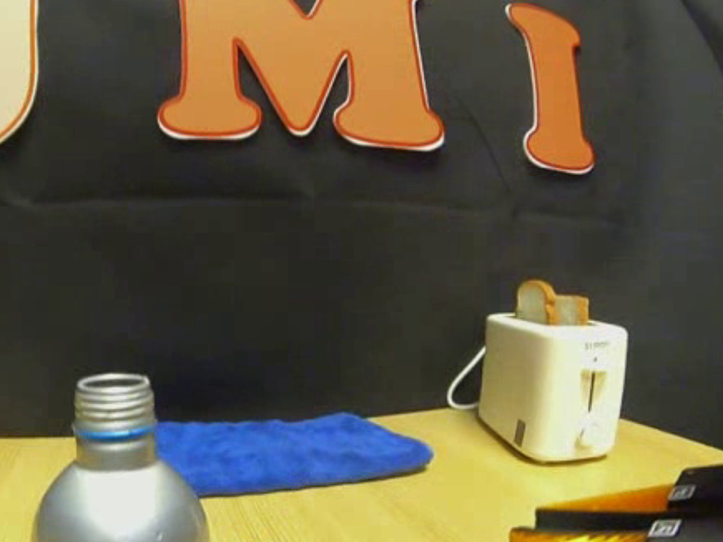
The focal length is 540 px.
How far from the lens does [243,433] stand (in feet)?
1.674

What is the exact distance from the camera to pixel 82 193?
0.508 meters

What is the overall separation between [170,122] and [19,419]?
0.431 metres

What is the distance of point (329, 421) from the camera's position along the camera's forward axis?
58.2 centimetres

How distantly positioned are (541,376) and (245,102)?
475 mm

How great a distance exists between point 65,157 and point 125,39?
17.8 cm

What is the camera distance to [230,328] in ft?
1.959

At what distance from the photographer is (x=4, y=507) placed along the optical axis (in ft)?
1.053

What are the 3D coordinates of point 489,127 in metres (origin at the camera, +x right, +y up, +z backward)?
(0.207, 0.232, -0.750)

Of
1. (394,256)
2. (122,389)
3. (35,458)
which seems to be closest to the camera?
(122,389)

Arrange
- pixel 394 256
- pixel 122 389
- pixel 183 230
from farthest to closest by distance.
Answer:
1. pixel 394 256
2. pixel 183 230
3. pixel 122 389

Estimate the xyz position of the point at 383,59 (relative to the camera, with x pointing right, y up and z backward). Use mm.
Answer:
(57, 311, -667)

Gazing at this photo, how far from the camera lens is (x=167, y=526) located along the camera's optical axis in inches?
5.20

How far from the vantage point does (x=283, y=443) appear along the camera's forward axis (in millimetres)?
502

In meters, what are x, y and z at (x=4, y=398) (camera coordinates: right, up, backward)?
(-0.394, -0.163, -0.480)

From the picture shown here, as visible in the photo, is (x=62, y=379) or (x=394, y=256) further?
(x=394, y=256)

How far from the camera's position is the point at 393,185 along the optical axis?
69.3 cm

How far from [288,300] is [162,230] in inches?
6.92

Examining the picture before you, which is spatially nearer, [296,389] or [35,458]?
[35,458]

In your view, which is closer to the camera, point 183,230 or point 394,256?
point 183,230

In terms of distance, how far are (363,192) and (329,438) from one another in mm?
333

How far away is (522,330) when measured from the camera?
62.6 centimetres

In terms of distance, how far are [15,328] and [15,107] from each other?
0.290m
